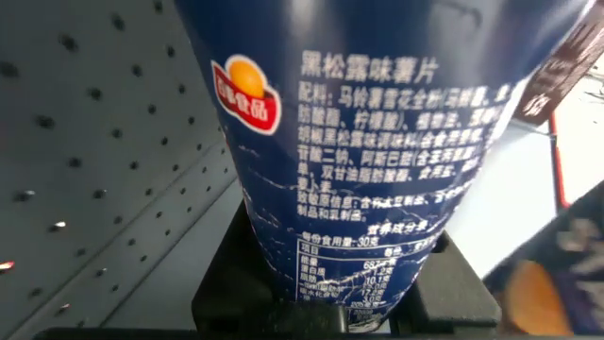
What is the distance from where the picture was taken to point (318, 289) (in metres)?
0.064

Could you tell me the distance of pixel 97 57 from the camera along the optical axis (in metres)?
0.138

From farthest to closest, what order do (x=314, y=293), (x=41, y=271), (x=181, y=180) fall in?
(x=181, y=180), (x=41, y=271), (x=314, y=293)

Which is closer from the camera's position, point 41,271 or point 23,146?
point 23,146

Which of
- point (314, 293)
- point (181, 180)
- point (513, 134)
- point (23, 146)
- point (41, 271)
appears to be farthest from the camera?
point (513, 134)

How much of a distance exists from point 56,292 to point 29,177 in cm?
6.9

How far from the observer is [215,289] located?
0.071m

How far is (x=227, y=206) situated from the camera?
0.896ft

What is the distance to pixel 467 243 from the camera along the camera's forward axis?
0.273 metres

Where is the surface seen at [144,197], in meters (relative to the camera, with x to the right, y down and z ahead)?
(-0.100, 0.015, 0.193)

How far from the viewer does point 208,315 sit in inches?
2.61

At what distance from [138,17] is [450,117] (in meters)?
0.166

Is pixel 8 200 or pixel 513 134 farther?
pixel 513 134

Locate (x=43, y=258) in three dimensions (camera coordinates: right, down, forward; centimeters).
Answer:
(-12.6, 4.0, 14.8)

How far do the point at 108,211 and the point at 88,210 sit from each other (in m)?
0.012

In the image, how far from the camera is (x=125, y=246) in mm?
194

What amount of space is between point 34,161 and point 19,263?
0.048 metres

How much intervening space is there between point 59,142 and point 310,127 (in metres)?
0.145

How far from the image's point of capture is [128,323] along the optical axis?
204 mm

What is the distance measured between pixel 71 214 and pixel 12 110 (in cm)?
5.7

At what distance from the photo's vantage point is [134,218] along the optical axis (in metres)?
0.192

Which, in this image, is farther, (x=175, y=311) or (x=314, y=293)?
(x=175, y=311)

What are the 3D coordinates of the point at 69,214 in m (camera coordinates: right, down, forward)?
(-0.116, 0.020, 0.152)
